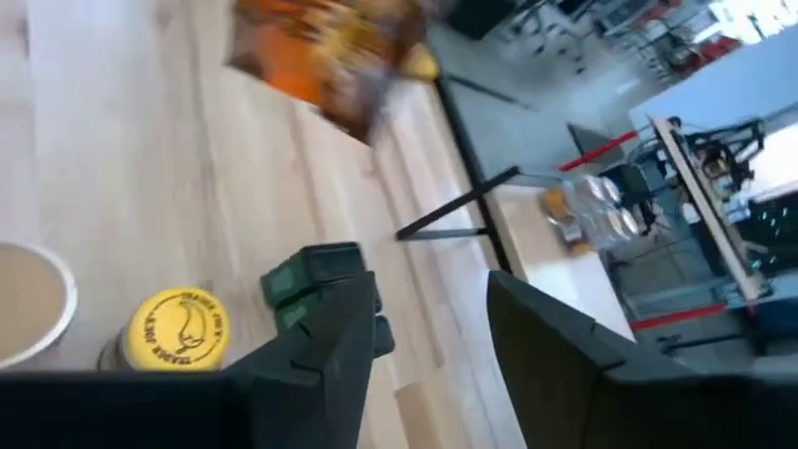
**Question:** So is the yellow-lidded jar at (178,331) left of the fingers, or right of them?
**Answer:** Left

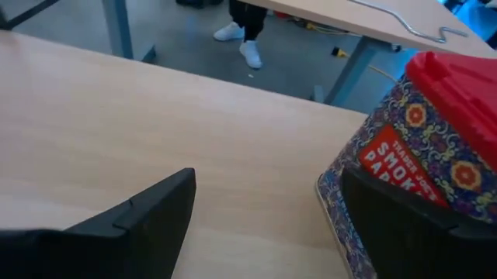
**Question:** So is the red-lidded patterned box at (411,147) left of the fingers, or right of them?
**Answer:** Right

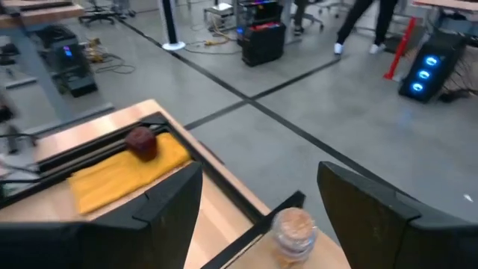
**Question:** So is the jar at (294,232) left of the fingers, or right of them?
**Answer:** Right

